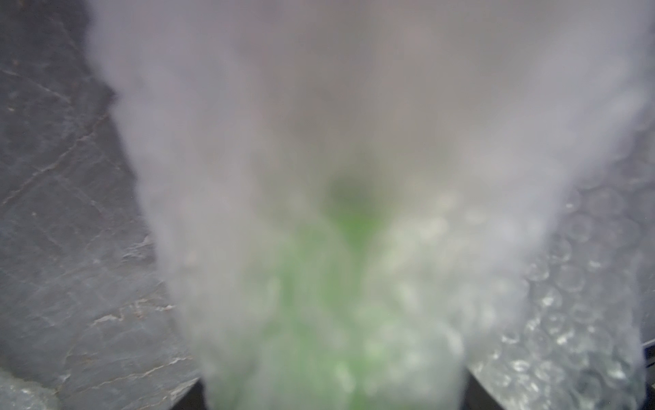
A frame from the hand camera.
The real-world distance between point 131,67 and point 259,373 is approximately eleven centimetres.
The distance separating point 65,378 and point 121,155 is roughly twelve centimetres.
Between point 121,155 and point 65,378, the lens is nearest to point 121,155.
